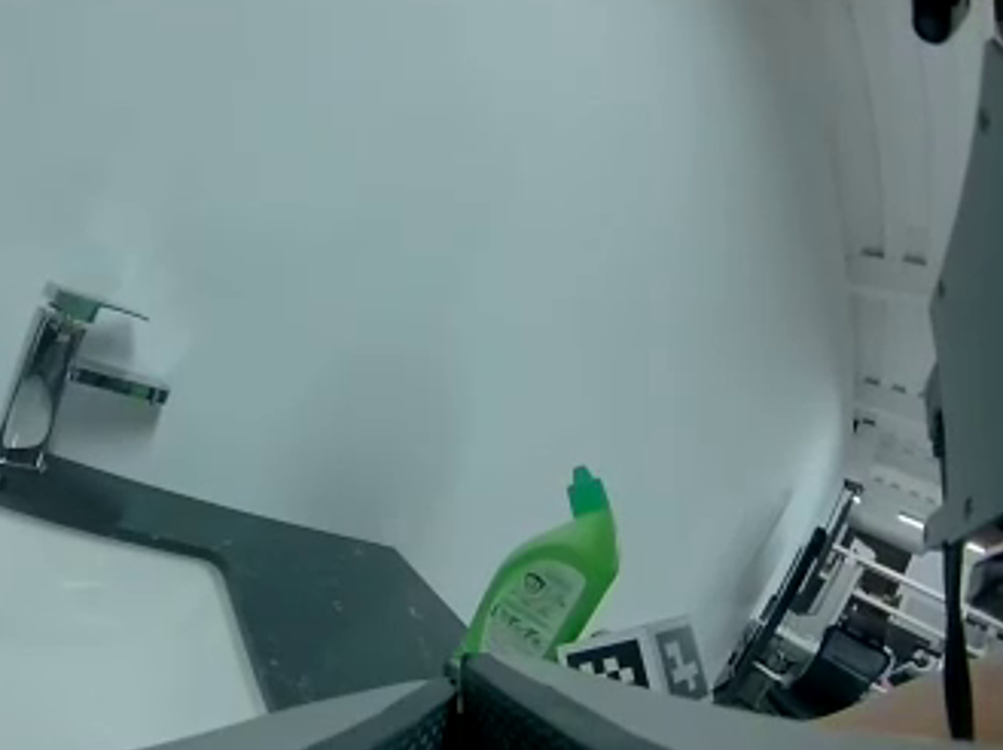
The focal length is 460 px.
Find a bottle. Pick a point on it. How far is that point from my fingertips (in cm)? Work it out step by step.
Where the fingertips would meet: pixel (487, 649), depth: about 11.0 cm
Bottle: pixel (547, 571), depth: about 35.1 cm
Forward = object depth - fingertip depth = 35.1 - 11.0 = 24.1 cm
Right of the fingertips: about 6.4 cm
Down from the fingertips: about 5.2 cm
Straight-line distance = sqrt(forward^2 + right^2 + down^2) = sqrt(24.1^2 + 6.4^2 + 5.2^2) = 25.5 cm
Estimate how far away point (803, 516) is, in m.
2.788
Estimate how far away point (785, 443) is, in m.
1.863
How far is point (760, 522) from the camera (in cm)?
202.0
